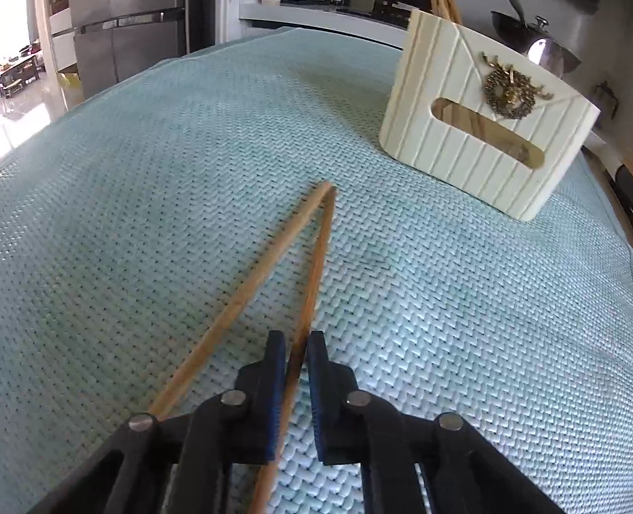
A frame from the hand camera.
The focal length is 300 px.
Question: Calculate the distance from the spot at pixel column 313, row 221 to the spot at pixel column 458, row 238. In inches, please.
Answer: 4

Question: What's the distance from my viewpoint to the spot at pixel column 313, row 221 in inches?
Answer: 7

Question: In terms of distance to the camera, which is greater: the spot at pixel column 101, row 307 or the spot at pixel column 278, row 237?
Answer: spot at pixel column 278, row 237

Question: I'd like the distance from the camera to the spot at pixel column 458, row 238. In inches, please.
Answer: 7

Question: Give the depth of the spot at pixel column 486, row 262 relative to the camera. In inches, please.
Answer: 7

